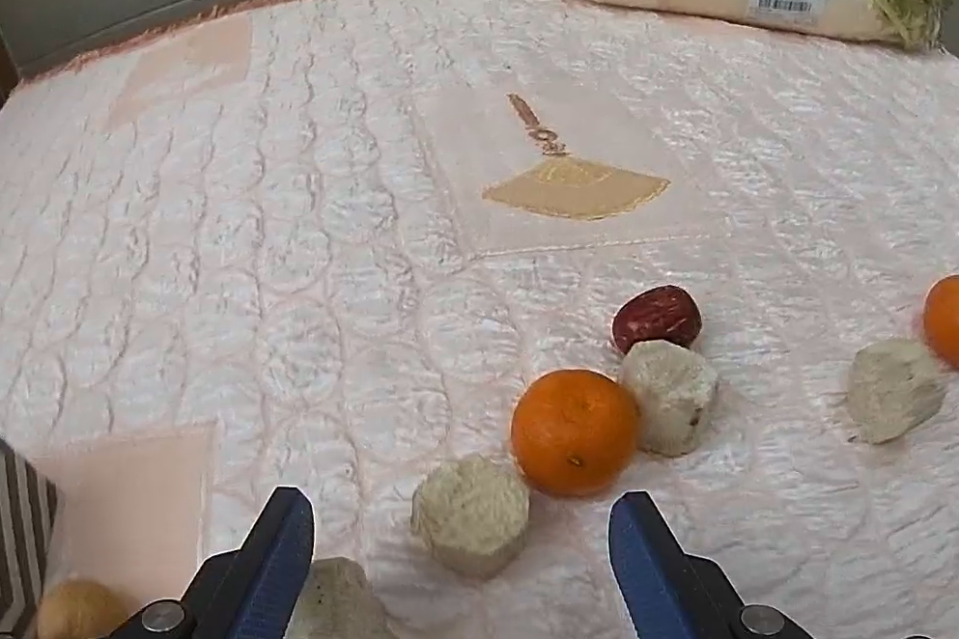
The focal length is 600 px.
Input: Looking at the beige chunk at (468, 504), how wide is it? In centimetres, please.
Output: Roughly 3 cm.
Input: Which is nearer to us in this shot, the beige chunk at (468, 504) or the brown fruit at (662, 312)?
Output: Pretty sure it's the beige chunk.
